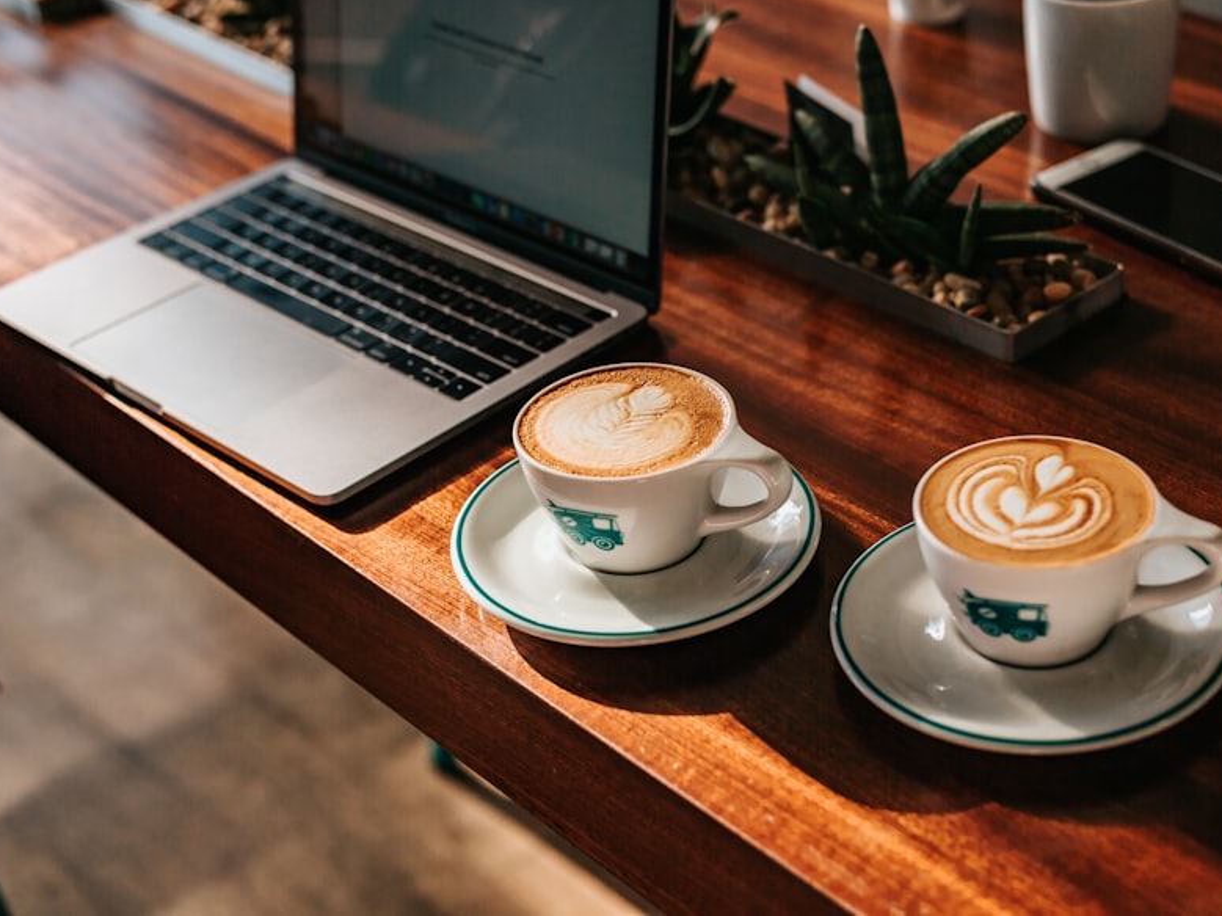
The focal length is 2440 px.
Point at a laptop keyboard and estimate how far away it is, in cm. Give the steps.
Pixel: (370, 289)
Edge pixels: (176, 223), (552, 348)
Span in pixels = √((552 − 176)² + (348 − 223)²) = 396 px
True span ≈ 20.0 cm
Distance = focal length × true span / span in pixels = 2440 × 20.0 / 396 = 123.2 cm
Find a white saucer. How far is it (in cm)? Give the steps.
Pixel: (1023, 700)
Edge pixels: (835, 640), (1218, 687)
Span in pixels = √((1218 − 835)² + (687 − 640)²) = 386 px
True span ≈ 14.9 cm
Distance = focal length × true span / span in pixels = 2440 × 14.9 / 386 = 94.2 cm
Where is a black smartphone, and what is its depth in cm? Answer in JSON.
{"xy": [1186, 212], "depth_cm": 123.0}
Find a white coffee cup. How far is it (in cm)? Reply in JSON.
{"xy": [1056, 546], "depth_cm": 91.2}
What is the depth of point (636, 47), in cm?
114.8
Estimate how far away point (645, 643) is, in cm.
98.6
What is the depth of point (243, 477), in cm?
112.0
